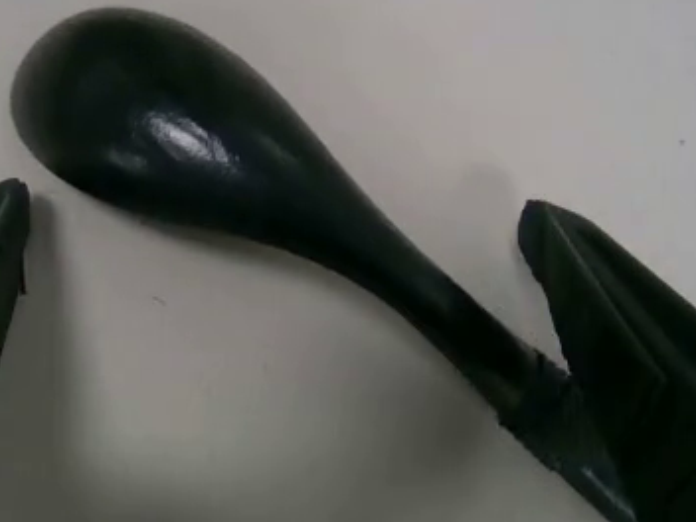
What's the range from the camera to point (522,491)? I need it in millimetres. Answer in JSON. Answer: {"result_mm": 151}
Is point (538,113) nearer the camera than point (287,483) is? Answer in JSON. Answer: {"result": false}
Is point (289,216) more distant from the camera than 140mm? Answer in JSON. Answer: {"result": false}
